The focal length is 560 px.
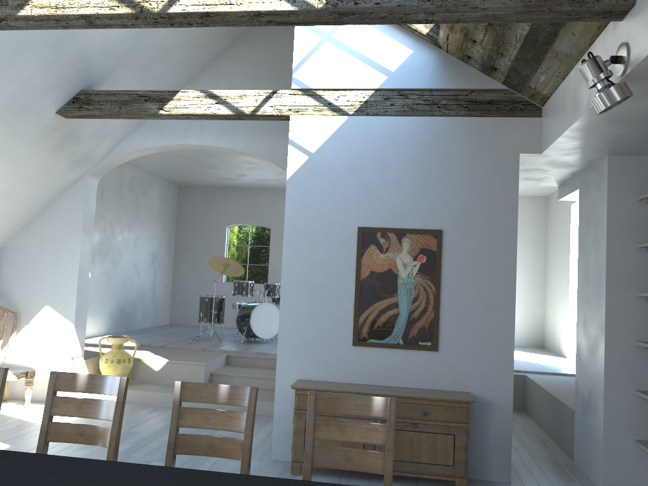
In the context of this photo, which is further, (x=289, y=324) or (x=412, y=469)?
(x=289, y=324)

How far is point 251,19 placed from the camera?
329cm

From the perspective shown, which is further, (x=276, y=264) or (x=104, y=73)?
(x=276, y=264)

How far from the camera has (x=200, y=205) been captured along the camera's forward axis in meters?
12.0

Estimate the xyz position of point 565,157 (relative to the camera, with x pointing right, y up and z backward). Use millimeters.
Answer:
(2112, 744, -4908)

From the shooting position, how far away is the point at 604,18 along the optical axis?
10.0 ft

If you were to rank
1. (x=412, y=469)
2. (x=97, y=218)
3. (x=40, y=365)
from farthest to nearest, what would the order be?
(x=97, y=218), (x=40, y=365), (x=412, y=469)

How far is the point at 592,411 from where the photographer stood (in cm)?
485

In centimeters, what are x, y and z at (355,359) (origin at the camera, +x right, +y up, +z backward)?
(28, -101, -490)

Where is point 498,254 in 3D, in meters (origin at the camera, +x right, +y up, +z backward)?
(1.50, -0.09, -4.80)

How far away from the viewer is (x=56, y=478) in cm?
228

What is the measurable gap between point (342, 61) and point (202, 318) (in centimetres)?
561

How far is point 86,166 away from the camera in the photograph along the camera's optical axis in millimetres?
6638

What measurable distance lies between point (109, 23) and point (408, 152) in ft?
8.63

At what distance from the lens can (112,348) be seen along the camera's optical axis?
275 inches

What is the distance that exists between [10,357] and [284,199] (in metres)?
6.30

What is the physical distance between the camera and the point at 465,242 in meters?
4.84

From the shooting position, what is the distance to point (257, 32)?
6.59m

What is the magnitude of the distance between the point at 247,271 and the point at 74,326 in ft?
17.5

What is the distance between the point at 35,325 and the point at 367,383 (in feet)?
14.0

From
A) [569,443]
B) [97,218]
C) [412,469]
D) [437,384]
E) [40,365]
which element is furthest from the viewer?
[97,218]

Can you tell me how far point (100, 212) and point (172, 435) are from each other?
6789mm

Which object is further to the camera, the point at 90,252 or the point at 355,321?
the point at 90,252
